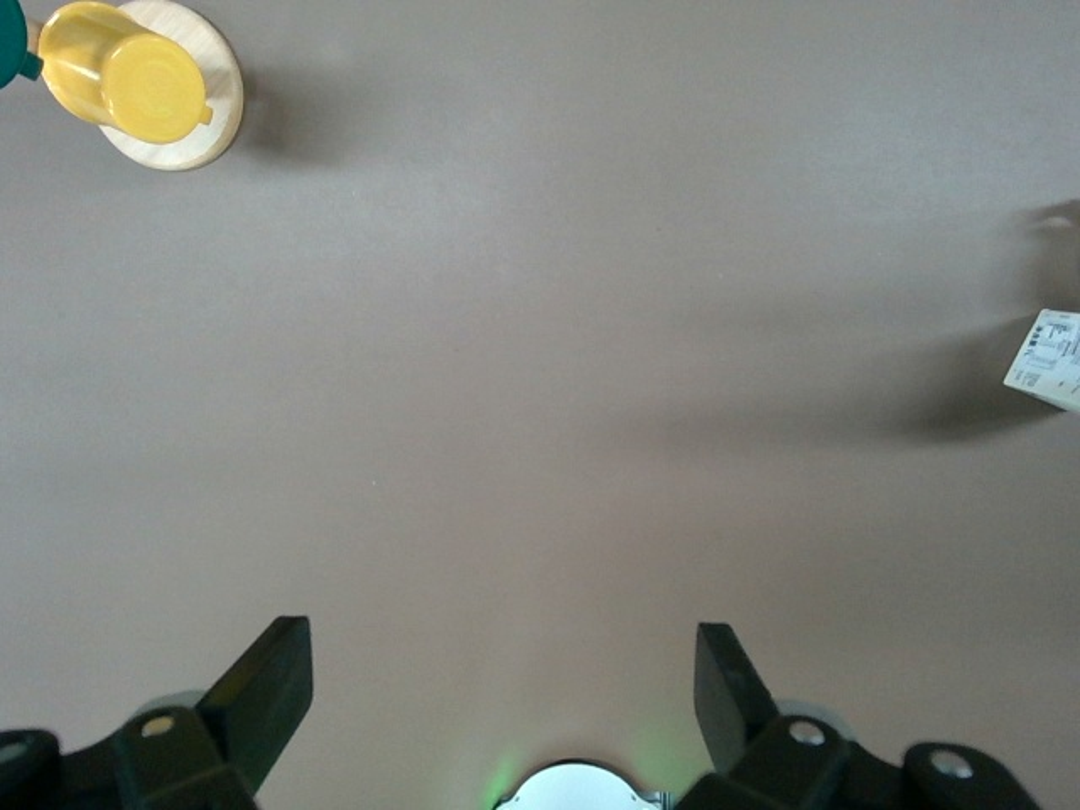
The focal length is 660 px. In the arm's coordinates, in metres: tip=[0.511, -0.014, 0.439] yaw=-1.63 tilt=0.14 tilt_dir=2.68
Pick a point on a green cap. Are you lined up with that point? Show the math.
Green cap: at (27, 63)
Going straight down, the gripper lands at: (560, 376)
Gap right in the image ≈ -0.261 m
Gap up in the image ≈ 0.203 m
Image right, in the arm's axes = (cos(yaw), sin(yaw)) = (cos(-1.63), sin(-1.63)) = (-0.059, -0.998)
Image up, in the arm's axes = (-sin(yaw), cos(yaw)) = (0.998, -0.059)
Move = gap right × image right + gap up × image up = -0.261 × (-0.059, -0.998) + 0.203 × (0.998, -0.059) = (0.218, 0.249) m
New position = tip + move = (0.511, -0.014) + (0.218, 0.249) = (0.729, 0.235) m
Length of the move = √(0.218² + 0.249²) = 0.331 m
Lined up (within 0.02 m)? 0.331 ≥ 0.02, so no
